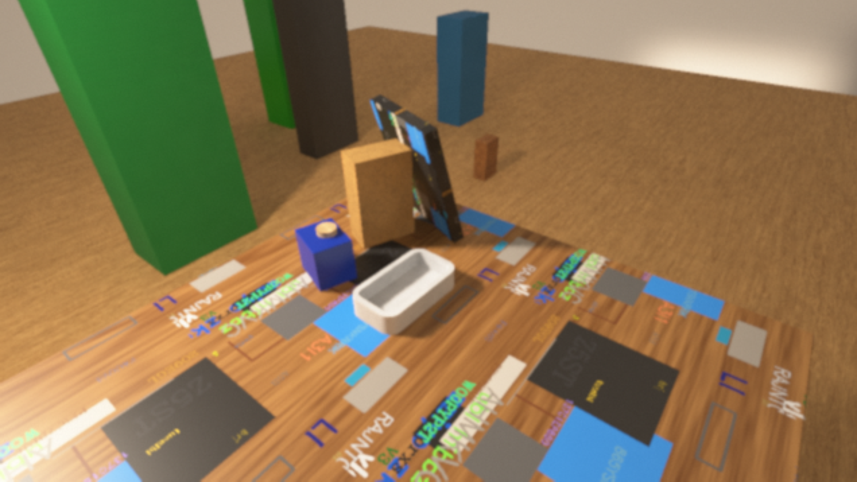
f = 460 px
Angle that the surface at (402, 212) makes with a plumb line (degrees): 0
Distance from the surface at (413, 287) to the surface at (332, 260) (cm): 10.4
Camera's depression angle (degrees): 35
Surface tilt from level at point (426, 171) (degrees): 76
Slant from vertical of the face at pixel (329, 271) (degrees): 0
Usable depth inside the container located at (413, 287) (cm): 2.2
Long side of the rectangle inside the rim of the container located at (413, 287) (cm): 11.0
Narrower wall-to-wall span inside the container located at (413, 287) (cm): 5.5
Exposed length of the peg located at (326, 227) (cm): 0.8
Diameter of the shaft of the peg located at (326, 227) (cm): 2.5
